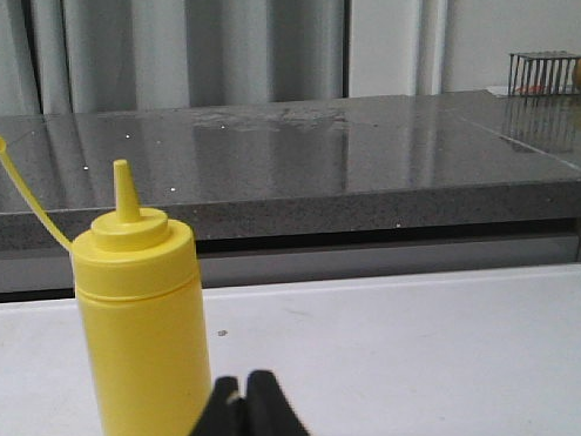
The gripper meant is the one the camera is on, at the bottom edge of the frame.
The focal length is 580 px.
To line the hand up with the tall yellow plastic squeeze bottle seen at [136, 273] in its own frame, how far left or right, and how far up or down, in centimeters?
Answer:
The gripper should go 5.4 centimeters to the left and 2.9 centimeters down.
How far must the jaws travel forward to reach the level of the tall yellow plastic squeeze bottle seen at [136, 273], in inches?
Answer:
Estimated 5.9 inches.
